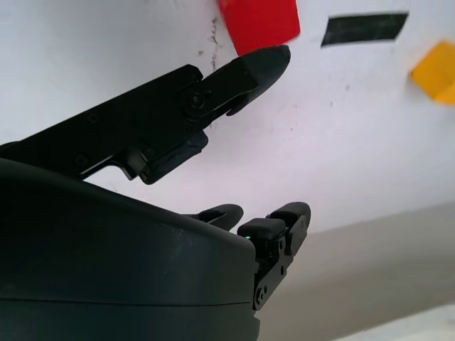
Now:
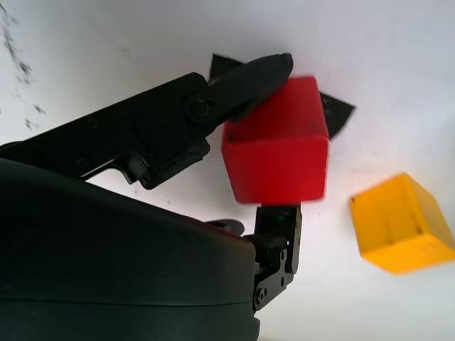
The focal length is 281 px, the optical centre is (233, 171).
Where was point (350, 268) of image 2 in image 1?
[412, 131]
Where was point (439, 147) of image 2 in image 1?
out of view
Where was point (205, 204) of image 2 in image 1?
[315, 118]
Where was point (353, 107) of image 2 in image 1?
[409, 14]
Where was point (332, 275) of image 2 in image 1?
[399, 143]
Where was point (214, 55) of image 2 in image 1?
[330, 17]
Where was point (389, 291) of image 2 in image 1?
[441, 140]
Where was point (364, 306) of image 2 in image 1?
[424, 162]
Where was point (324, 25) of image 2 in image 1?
out of view
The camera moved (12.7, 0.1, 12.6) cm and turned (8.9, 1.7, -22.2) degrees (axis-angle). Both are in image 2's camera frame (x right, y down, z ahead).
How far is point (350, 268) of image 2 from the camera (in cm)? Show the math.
In image 1: (412, 131)
Lens distortion: small
With the camera's turn undone = (412, 131) rotated by (-8.9, -1.7, 22.2) degrees = (396, 242)
Parallax in x = 396 - 350 = 46 px
Pixels from centre = 396 - 233 = 163 px
Depth = (focal length * move right - pixels from centre * move ahead) / parallax = (281 * 12.7 - 163 * 12.6) / 46 = (3568.7 - 2053.8) / 46 = 1514.9 / 46 = 32.9 cm
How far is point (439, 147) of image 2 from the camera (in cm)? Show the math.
In image 1: out of view, so can't triangulate
Depth by eye: about 17.7 cm
